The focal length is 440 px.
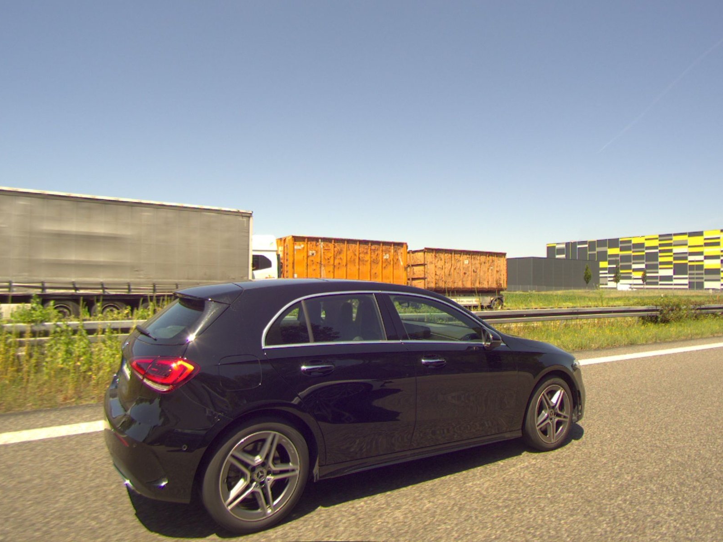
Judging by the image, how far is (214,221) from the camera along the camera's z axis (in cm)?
1533

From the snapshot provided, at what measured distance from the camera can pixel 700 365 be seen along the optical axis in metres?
8.26

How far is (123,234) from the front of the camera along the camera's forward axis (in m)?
13.7

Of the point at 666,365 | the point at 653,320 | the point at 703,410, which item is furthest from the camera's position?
the point at 653,320

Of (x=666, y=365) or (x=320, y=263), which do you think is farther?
(x=320, y=263)

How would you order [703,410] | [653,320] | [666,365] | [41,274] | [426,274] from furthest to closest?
1. [426,274]
2. [653,320]
3. [41,274]
4. [666,365]
5. [703,410]

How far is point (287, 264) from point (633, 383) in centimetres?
1233

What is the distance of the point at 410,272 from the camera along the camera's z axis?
25296 millimetres

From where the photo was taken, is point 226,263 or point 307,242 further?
point 307,242

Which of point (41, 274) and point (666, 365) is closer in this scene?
point (666, 365)

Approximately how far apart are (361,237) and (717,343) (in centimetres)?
1526

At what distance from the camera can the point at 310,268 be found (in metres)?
22.4

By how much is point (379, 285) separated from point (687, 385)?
61.1 feet

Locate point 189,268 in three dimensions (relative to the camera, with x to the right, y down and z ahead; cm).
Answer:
(-579, -10, 1470)

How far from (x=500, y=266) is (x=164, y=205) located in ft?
71.6

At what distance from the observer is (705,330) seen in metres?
14.1

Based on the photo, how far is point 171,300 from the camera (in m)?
14.4

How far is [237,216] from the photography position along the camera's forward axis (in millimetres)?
15733

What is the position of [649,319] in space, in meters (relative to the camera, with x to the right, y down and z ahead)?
(9.56, 1.54, 15.35)

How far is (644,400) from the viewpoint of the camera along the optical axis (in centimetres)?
575

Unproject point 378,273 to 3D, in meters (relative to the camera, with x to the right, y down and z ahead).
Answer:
(0.90, 0.14, 24.02)

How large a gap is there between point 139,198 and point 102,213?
1.20 m

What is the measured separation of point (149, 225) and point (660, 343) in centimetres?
1469
